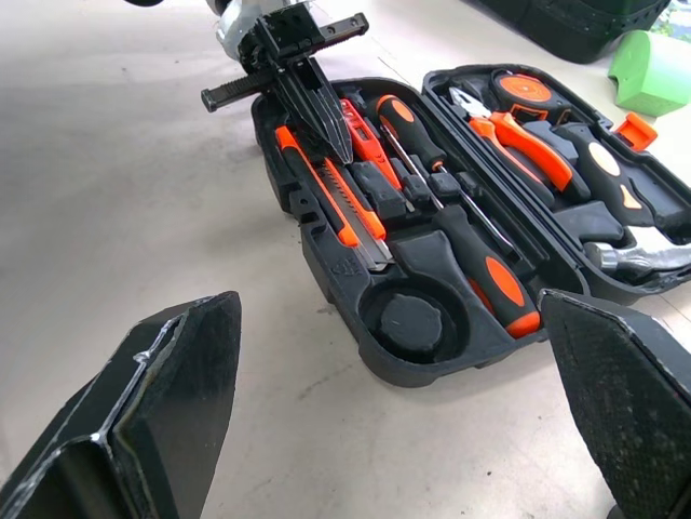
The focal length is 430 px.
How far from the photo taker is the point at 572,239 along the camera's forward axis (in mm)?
260

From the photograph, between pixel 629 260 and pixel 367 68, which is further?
pixel 367 68

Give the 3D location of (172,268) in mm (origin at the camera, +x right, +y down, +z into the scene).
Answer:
(-98, 4, 244)

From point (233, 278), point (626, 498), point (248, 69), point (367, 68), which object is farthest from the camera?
point (367, 68)

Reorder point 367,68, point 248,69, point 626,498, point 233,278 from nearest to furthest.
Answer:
point 626,498 → point 233,278 → point 248,69 → point 367,68

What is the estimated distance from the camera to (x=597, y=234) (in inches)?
10.82

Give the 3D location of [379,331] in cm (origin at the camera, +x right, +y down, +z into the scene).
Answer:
(1.9, 3.6, 22.1)

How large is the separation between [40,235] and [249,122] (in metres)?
0.17

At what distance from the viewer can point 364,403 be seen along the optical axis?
210 mm

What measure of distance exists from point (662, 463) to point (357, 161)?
10.47 inches

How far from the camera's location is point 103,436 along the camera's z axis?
54 millimetres

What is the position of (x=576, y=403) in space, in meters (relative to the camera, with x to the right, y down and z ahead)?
(0.048, 0.029, 0.088)

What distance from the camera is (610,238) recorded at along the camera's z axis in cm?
27.7

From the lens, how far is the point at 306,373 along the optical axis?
216mm

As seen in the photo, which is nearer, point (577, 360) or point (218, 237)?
point (577, 360)

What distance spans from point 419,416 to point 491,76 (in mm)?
299

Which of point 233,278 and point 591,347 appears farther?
point 233,278

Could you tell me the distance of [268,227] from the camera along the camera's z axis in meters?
0.27

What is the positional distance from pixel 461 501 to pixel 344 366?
80 mm

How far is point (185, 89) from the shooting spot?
35.3 centimetres

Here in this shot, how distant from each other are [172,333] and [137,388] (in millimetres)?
13

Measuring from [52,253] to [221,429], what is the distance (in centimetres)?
21.2

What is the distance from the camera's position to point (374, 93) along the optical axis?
1.138 ft
